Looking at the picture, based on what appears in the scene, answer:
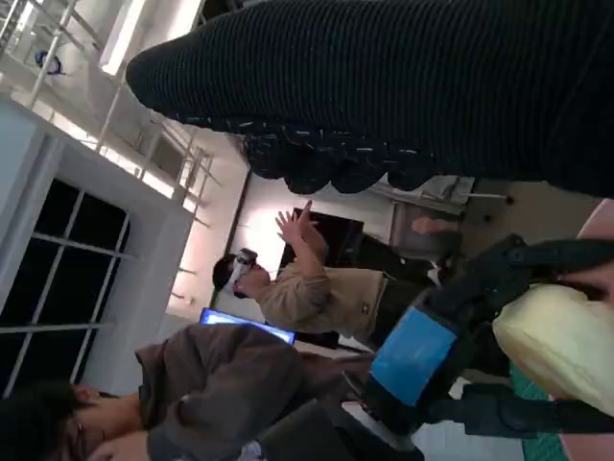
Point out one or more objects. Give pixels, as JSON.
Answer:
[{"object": "bun", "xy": [561, 340]}]

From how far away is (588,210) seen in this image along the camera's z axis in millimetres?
1841

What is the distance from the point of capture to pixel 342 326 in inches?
64.40

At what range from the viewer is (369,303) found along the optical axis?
163.3 centimetres

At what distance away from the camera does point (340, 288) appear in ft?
5.385

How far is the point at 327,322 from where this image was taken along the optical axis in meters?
1.616

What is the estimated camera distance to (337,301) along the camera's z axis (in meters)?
1.609
